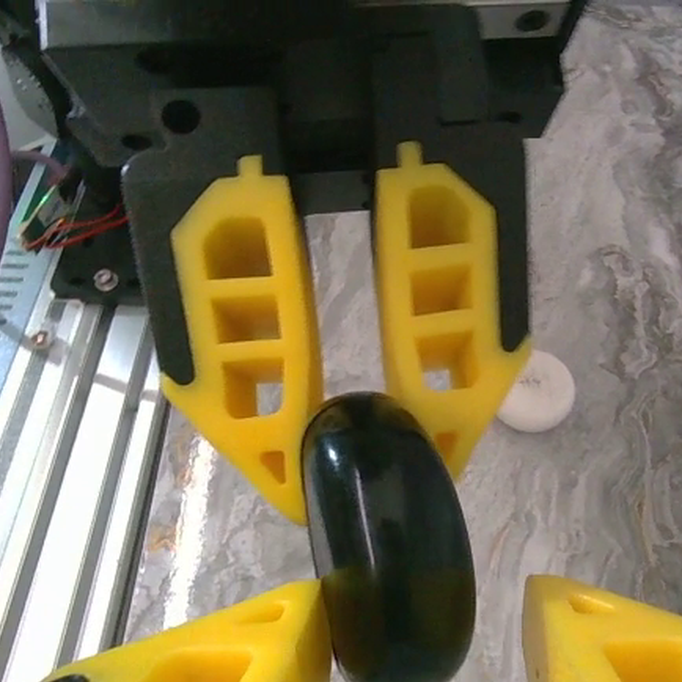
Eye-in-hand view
from the camera's view, the small white round puck is, relative to the case at 392,550, on the right.
the depth move for the case at 392,550 to reach the small white round puck, relative to the camera, is farther
Looking at the image, the case at 392,550 is positioned relative to the small white round puck in this vertical direction: down.
